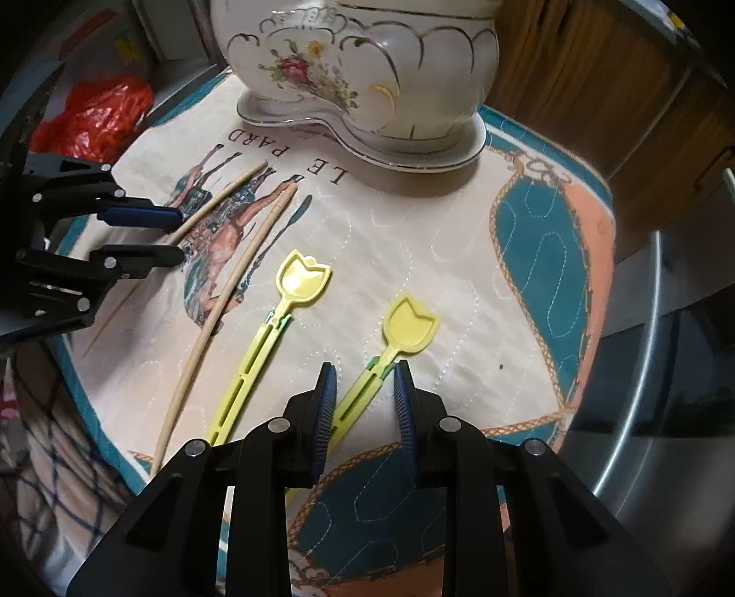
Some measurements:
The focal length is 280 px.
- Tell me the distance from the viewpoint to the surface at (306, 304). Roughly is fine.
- 14 cm.
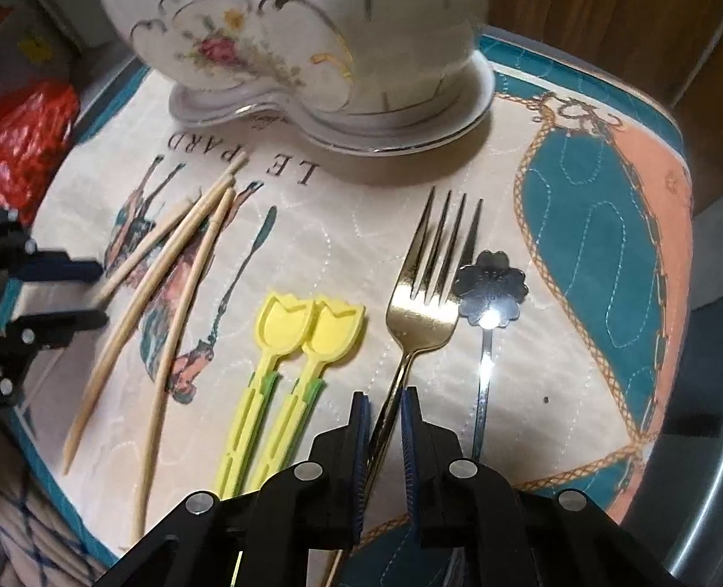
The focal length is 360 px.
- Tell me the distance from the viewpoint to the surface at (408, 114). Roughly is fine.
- 13 cm.
